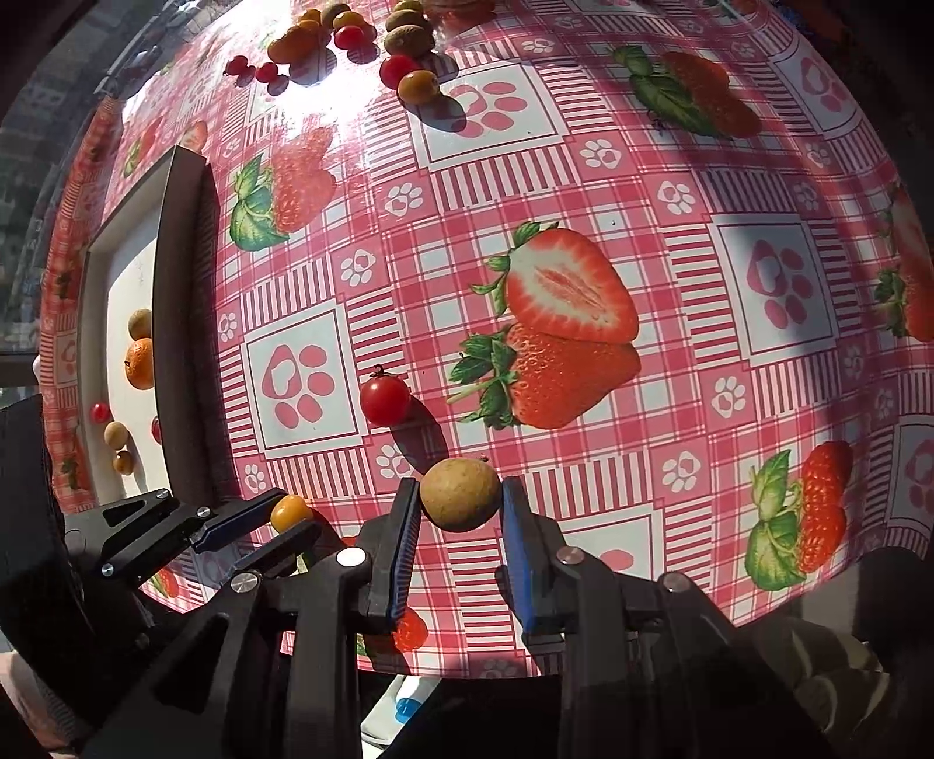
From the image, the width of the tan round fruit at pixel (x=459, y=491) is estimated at 2.5 centimetres.
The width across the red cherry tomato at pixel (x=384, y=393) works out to 2.2 centimetres.
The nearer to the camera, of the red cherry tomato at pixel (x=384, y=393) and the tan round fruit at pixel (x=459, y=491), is the tan round fruit.
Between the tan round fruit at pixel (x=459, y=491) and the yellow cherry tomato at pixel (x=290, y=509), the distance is 10.0 centimetres.
